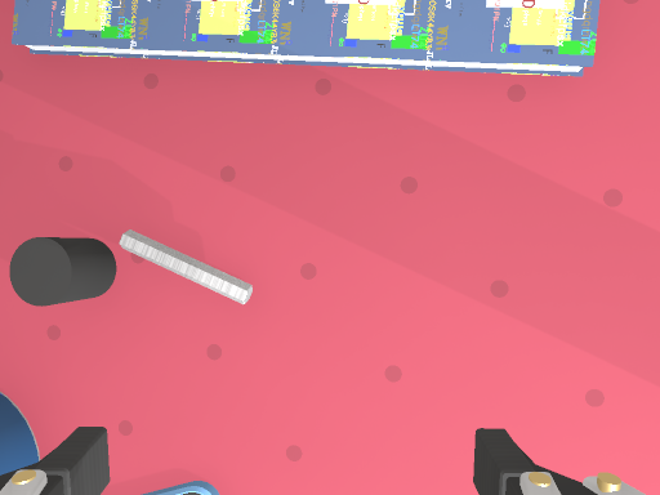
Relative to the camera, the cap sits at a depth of 196 mm.
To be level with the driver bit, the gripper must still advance 86 mm.
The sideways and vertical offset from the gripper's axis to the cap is 98 mm to the left and 39 mm up.
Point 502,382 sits 200 mm from the camera.
